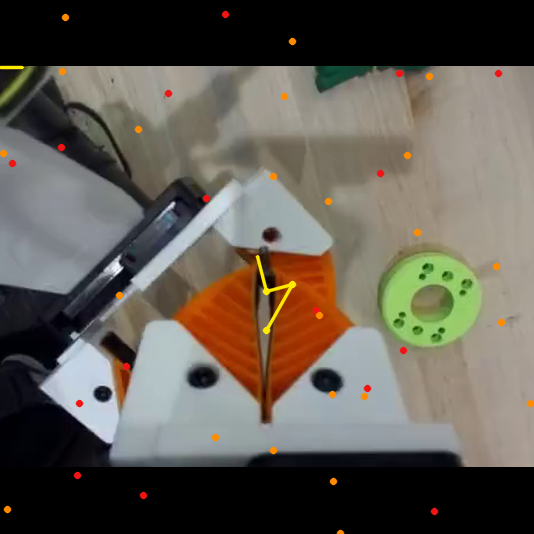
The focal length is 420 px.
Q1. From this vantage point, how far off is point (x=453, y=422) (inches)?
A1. 17 inches

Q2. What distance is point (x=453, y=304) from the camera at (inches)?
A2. 15 inches

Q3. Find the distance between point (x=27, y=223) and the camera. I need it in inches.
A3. 6 inches

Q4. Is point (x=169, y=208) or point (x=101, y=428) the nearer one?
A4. point (x=169, y=208)

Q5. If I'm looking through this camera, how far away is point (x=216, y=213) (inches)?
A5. 7 inches

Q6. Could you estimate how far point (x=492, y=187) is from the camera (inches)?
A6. 15 inches

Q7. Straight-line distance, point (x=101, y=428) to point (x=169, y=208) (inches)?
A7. 5 inches

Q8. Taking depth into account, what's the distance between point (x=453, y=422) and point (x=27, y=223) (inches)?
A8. 17 inches

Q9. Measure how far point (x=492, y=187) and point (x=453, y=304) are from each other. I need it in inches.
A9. 4 inches

